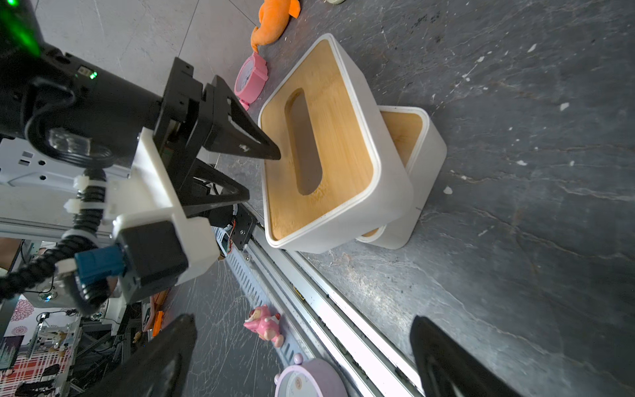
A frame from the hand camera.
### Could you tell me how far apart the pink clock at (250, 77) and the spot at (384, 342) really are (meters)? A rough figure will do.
Around 0.58 m, point to point.

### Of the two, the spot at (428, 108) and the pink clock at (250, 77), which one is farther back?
The pink clock at (250, 77) is more distant.

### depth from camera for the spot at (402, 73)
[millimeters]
Somewhere near 286 mm.

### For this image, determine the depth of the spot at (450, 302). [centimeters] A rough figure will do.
It's about 19 cm away.

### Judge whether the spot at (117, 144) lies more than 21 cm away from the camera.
No.

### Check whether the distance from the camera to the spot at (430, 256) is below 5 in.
No.

